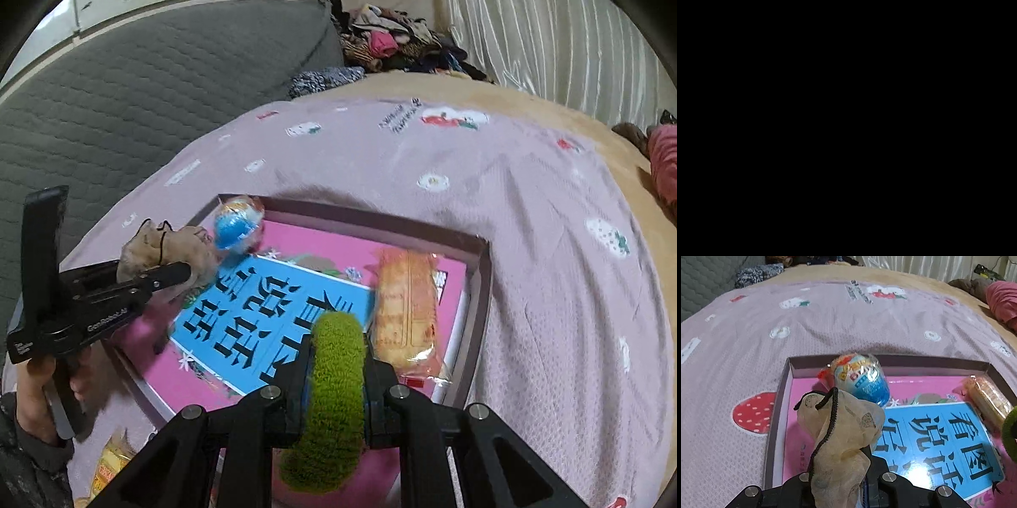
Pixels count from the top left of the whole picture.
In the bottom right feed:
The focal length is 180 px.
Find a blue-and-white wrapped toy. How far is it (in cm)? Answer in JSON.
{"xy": [864, 377], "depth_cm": 15.3}
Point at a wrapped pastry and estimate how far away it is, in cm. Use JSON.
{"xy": [988, 399], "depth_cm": 17.4}
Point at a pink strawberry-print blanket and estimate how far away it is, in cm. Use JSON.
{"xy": [736, 359], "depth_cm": 22.0}
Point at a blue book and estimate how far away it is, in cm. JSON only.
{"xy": [945, 441], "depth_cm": 16.2}
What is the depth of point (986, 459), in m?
0.146
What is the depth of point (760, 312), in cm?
33.2
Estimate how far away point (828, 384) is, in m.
0.173
